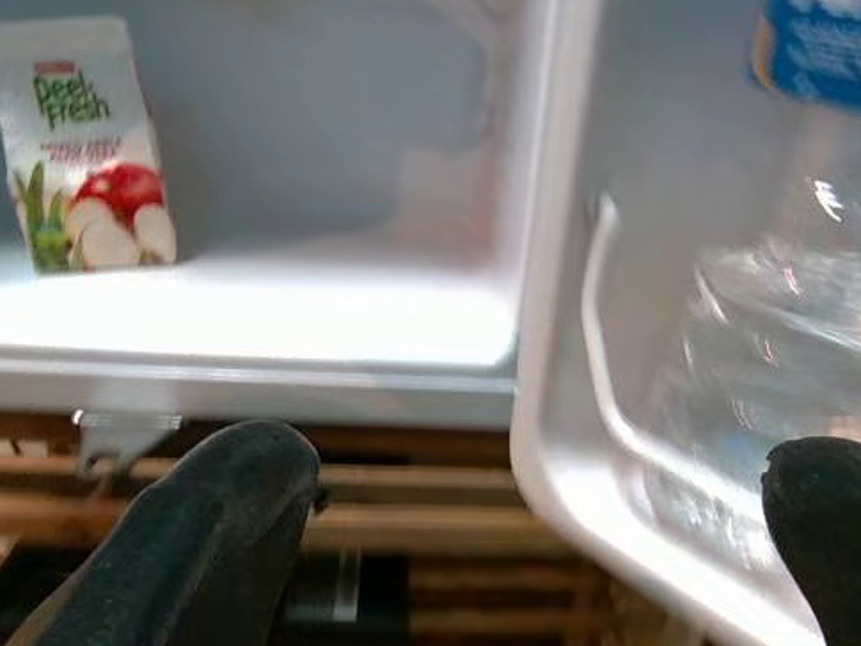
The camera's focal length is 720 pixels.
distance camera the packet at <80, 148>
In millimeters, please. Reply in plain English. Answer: The packet at <80, 148> lies at roughly 358 mm from the camera.
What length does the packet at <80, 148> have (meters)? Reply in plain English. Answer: The length of the packet at <80, 148> is about 0.123 m.
